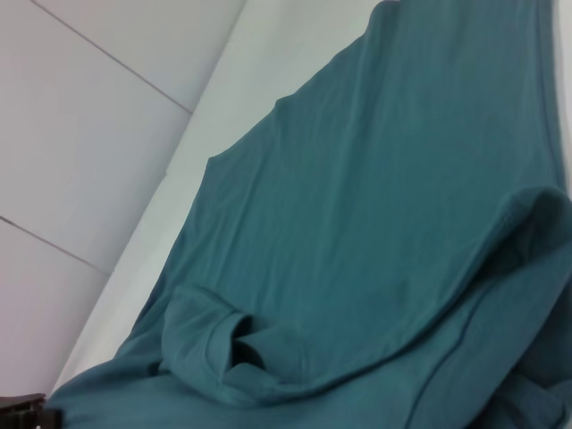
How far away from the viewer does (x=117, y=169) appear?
1.08 m

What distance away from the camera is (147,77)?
1.15 m

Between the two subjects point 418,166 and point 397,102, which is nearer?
point 418,166

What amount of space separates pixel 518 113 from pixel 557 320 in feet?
0.46

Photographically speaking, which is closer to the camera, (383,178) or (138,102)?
(383,178)

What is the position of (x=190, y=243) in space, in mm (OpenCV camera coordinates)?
(-119, 31, 644)

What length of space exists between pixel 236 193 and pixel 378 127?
237 millimetres

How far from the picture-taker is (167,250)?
767 mm

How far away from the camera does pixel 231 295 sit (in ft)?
1.59

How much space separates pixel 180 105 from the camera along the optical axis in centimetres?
118.6

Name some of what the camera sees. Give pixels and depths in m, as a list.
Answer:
- shirt [375,206]: 0.380 m

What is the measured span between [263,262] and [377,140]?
0.14 meters

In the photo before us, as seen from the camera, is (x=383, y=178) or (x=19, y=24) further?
(x=19, y=24)

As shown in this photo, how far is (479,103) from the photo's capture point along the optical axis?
1.160 feet

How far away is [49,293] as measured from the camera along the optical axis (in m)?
0.97

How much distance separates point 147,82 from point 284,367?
937 millimetres

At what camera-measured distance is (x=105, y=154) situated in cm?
107.4

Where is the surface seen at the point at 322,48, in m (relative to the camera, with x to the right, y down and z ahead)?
(0.038, -0.207, 0.668)
